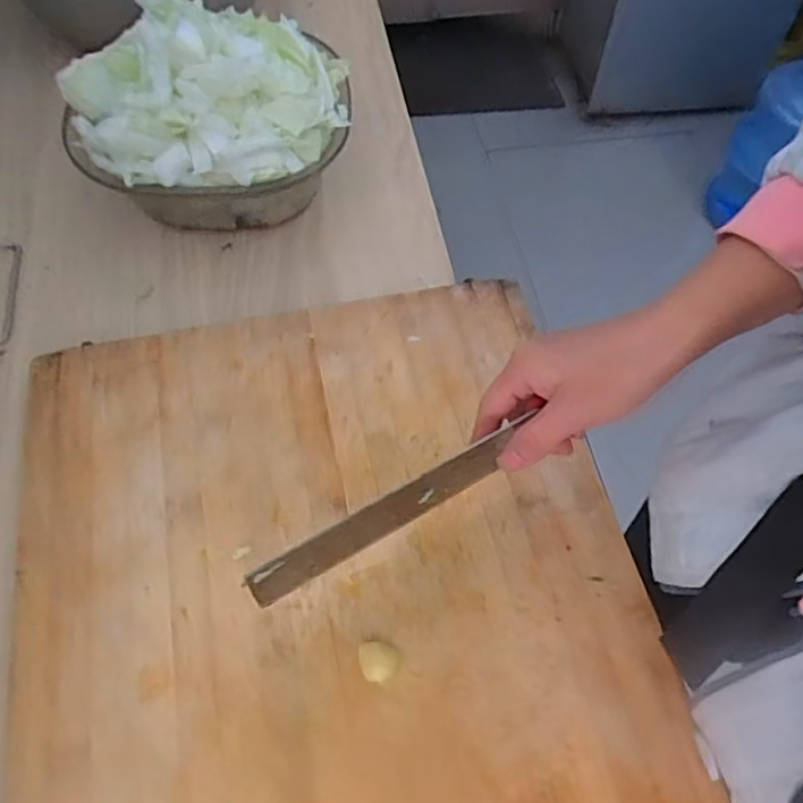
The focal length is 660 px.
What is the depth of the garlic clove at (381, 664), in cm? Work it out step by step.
Edge pixels: (377, 639), (377, 684)
Physical span ≈ 2.5 cm
Span in pixels = 684 − 639 = 45 px
Depth = focal length × physical span ÷ span in pixels = 660 × 2.5 ÷ 45 = 36.7 cm
